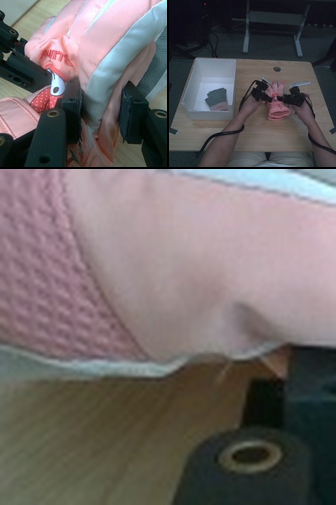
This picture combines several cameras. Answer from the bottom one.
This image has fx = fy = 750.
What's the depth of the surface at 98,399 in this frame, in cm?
15.0 centimeters or so.
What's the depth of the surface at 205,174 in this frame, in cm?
8.0 centimeters or so.
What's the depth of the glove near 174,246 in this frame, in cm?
8.0 centimeters or so.
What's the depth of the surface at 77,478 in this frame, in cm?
14.5 centimeters or so.
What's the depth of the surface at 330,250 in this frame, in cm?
8.0 centimeters or so.
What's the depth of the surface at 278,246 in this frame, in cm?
7.9 centimeters or so.
